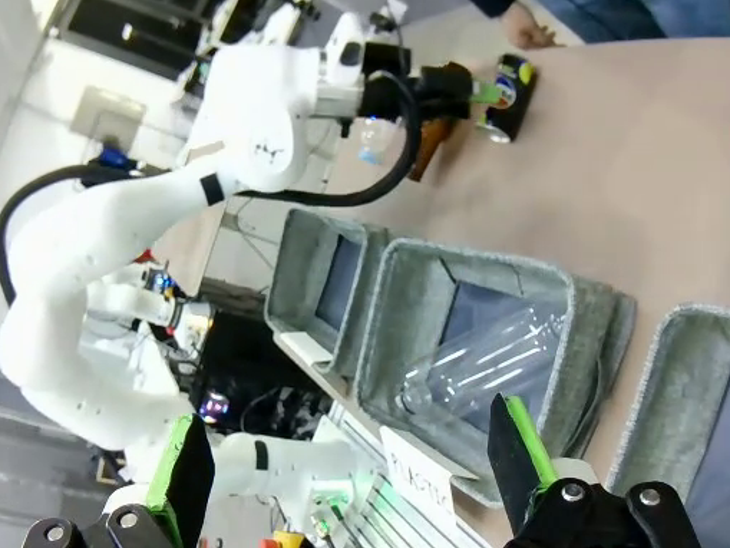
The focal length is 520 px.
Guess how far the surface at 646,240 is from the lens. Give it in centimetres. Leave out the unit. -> 47.0
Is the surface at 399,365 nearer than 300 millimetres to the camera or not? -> Nope.
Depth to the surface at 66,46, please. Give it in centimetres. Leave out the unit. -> 471.6
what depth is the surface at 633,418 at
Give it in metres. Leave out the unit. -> 0.337
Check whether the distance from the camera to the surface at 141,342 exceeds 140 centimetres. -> Yep.
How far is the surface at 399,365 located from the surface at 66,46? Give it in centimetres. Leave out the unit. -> 585.4
